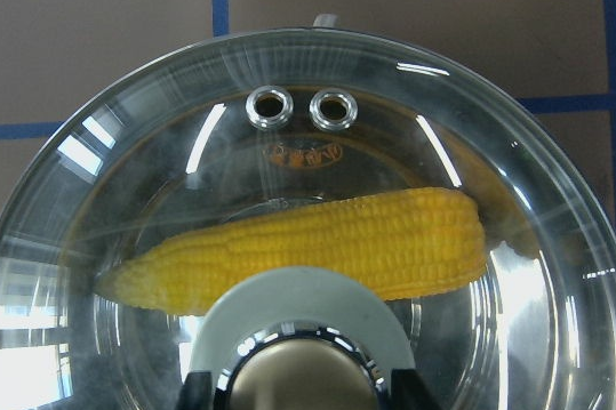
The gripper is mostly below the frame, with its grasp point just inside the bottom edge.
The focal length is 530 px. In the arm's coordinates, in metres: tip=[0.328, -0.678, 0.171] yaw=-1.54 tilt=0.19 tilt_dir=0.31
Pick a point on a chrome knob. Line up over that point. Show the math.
Chrome knob: at (302, 403)
Going straight down, the gripper lands at: (301, 398)
Gap right in the picture ≈ 0.000 m
Gap up in the picture ≈ 0.004 m
Picture right, in the arm's axes = (cos(yaw), sin(yaw)) = (cos(-1.54), sin(-1.54)) = (0.031, -1.000)
Picture up, in the arm's axes = (-sin(yaw), cos(yaw)) = (1.000, 0.031)
Move = gap right × picture right + gap up × picture up = 0.000 × (0.031, -1.000) + 0.004 × (1.000, 0.031) = (0.004, 0.000) m
Goal = tip + move = (0.328, -0.678) + (0.004, 0.000) = (0.332, -0.678) m
Length of the move = √(0.004² + 0.000²) = 0.004 m
Lined up to begin with (within 0.02 m)? 0.004 < 0.02, so yes
